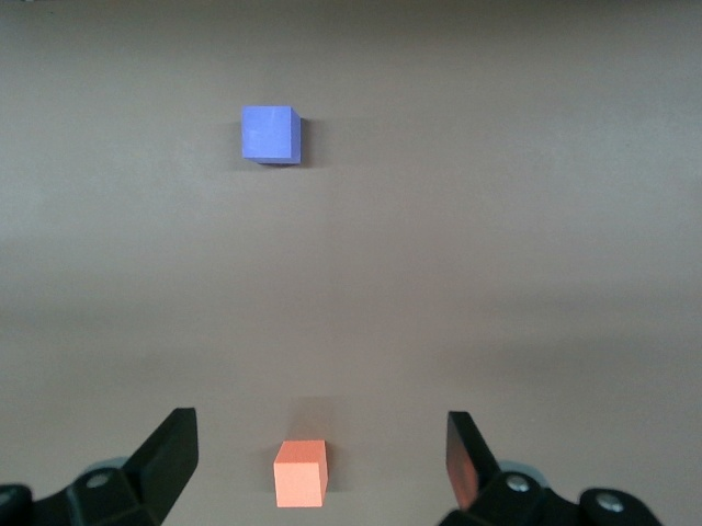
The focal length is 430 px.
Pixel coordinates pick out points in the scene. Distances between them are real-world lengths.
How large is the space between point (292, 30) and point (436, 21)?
18.1 cm

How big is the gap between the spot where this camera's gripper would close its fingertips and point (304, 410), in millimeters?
465

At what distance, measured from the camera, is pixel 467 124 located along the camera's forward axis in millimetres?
540

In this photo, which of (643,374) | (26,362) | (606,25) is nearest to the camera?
(606,25)

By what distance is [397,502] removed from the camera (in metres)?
0.611

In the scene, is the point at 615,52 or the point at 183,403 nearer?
the point at 615,52

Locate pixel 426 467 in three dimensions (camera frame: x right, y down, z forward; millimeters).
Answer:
(103, 289, 601)

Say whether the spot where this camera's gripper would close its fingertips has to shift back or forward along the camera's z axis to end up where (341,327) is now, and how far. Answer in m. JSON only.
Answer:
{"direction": "forward", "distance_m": 0.419}

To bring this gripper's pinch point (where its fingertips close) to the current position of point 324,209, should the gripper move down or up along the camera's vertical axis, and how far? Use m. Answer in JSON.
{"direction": "up", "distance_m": 0.133}

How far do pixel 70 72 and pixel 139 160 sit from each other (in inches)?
5.71

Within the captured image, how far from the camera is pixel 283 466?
553 millimetres

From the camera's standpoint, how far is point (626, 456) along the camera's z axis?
22.91 inches

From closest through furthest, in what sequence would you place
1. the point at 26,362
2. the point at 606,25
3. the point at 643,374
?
the point at 606,25 → the point at 643,374 → the point at 26,362

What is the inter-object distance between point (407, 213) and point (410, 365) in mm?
208

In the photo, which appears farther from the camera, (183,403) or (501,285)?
(183,403)

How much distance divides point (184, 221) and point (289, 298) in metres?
0.176

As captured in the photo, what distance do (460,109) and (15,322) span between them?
68.9cm

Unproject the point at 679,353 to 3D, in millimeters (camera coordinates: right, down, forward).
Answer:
(434, 118, 560)

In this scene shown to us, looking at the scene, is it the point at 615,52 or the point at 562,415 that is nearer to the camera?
the point at 615,52

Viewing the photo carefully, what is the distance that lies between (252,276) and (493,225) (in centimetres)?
32.8

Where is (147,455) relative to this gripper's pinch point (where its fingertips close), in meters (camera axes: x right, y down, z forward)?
(-0.047, -0.006, -0.046)

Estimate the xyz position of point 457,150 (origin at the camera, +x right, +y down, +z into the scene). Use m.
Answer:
(0.134, -0.147, 0.544)

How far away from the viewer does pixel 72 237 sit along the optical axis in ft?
1.930

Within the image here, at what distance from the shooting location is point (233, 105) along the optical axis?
55.3 cm

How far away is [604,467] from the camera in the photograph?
1.921 ft

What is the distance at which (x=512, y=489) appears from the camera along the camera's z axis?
0.101 meters

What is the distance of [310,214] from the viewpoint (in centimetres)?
56.6
